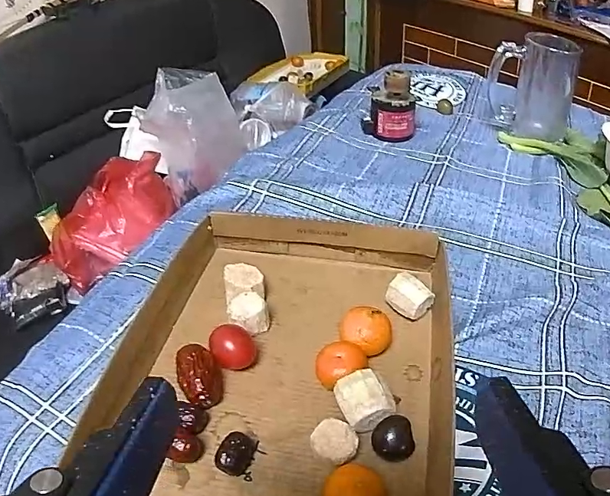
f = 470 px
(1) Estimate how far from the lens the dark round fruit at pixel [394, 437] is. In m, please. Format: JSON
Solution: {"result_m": 0.249}
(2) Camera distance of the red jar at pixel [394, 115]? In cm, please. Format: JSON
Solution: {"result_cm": 55.9}
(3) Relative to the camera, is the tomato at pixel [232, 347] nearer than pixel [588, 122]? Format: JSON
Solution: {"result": true}
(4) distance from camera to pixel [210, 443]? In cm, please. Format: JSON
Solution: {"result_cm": 26.5}
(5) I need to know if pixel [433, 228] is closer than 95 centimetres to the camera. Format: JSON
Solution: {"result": true}
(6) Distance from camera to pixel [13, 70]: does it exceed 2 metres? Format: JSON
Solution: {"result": false}
